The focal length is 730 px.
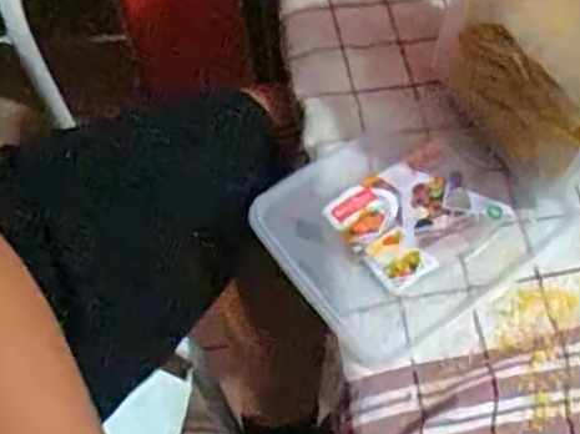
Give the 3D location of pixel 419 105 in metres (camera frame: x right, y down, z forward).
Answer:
(0.104, -0.088, 0.576)

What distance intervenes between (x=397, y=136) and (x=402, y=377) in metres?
0.195

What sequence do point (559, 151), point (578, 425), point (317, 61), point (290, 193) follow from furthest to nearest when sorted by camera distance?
point (317, 61), point (290, 193), point (559, 151), point (578, 425)

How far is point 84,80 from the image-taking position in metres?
0.838

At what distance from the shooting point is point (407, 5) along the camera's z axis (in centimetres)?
63.4

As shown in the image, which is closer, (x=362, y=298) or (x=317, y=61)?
(x=362, y=298)

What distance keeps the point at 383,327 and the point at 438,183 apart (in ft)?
0.396

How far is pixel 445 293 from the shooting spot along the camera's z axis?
1.594ft

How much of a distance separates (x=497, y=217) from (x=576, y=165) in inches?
2.67

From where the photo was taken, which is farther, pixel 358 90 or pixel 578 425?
pixel 358 90

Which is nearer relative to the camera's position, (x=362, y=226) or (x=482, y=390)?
(x=482, y=390)

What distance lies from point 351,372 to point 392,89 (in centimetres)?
23.8

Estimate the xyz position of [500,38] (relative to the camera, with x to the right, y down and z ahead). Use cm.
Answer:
(14.5, -12.3, 49.2)

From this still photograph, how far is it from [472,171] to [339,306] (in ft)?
0.485

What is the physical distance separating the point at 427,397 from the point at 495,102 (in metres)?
0.218

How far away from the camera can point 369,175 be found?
537mm

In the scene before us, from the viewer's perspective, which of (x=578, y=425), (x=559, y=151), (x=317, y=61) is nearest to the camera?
(x=578, y=425)

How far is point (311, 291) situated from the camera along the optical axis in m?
0.494

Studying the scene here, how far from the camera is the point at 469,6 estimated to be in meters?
0.595

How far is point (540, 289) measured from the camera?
19.03 inches

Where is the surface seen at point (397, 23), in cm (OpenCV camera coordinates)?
(9.4, -16.8, 63.3)

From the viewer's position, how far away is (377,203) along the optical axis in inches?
20.46

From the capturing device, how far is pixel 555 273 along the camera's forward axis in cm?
49.0
